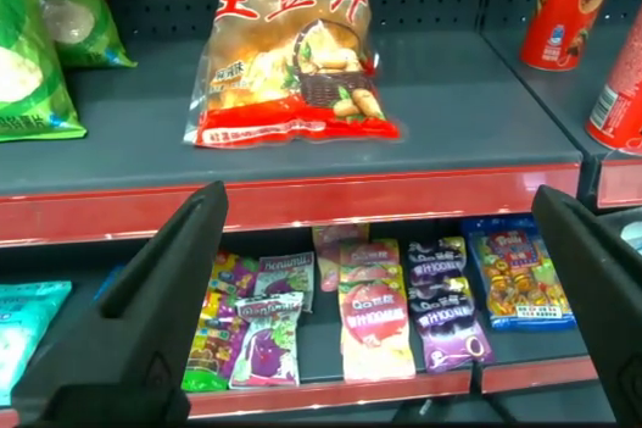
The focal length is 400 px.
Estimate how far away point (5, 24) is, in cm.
32.8
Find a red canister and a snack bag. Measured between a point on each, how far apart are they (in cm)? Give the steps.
Red canister: pixel (560, 14), depth ≈ 41.5 cm
Snack bag: pixel (18, 109), depth ≈ 33.4 cm
Offset across the image ≈ 51.3 cm
Depth offset = 41.5 - 33.4 = 8.1 cm
Straight-line distance = √(offset across the image² + depth offset²) = √(51.3² + 8.1²) = 51.9 cm
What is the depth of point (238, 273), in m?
0.724
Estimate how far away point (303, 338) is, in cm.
65.5
